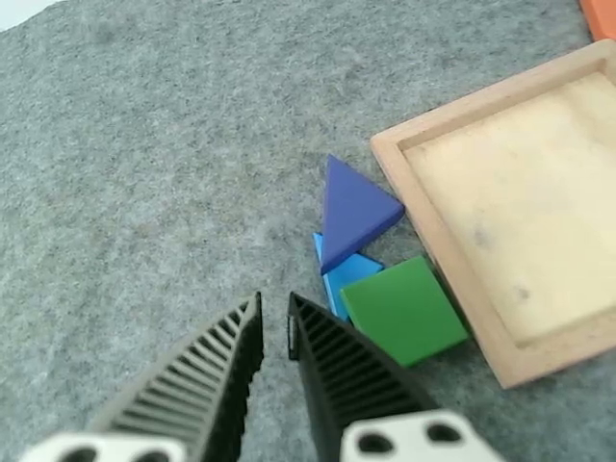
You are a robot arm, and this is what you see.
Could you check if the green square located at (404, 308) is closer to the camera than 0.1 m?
No
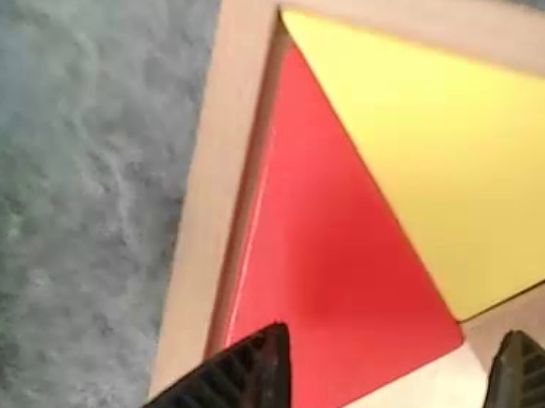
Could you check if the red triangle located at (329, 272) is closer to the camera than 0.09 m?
No
